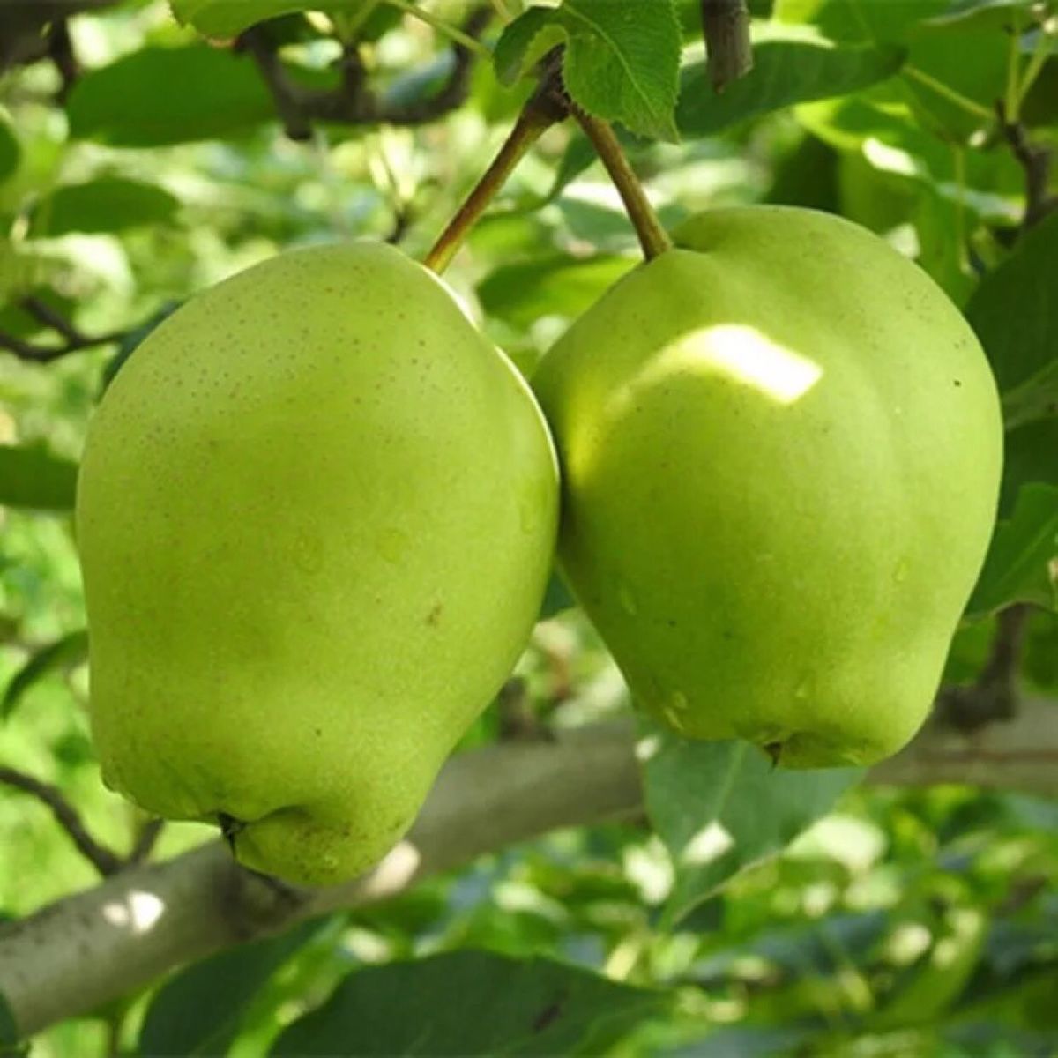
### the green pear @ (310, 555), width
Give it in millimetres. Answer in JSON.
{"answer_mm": 78}

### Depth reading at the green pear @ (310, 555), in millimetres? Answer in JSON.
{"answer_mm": 517}

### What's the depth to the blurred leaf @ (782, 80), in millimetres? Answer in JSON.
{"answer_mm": 640}

